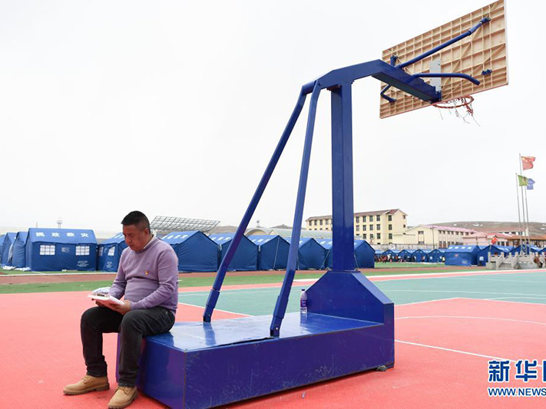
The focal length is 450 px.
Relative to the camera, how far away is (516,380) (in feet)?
13.8

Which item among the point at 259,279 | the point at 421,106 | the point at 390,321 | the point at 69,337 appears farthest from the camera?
the point at 259,279

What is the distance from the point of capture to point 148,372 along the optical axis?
3672 millimetres

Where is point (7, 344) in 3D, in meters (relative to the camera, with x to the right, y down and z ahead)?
(-3.30, 1.73, 5.65)

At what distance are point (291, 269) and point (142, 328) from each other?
1.38 metres

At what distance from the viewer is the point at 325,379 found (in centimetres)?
410

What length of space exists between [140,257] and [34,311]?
20.3 ft

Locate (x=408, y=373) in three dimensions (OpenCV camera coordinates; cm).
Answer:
(131, 164, 441)

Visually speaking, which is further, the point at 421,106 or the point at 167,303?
the point at 421,106

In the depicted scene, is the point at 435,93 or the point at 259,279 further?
the point at 259,279

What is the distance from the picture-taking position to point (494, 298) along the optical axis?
1214cm

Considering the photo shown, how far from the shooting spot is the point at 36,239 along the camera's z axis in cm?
2518

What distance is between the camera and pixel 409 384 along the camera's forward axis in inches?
159

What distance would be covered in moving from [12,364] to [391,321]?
12.8 feet

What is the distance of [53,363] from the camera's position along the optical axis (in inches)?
185

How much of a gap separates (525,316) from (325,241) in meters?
26.7

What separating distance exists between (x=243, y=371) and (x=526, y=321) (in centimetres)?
631

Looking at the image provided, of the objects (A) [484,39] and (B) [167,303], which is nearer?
(B) [167,303]

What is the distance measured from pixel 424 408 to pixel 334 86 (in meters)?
3.47

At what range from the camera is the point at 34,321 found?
7583 millimetres

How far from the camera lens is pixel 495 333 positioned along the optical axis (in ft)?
21.8

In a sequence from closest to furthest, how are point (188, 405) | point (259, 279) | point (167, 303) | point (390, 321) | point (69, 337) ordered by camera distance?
point (188, 405)
point (167, 303)
point (390, 321)
point (69, 337)
point (259, 279)

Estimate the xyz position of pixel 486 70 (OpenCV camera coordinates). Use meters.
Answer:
(3.23, -2.02, 6.86)
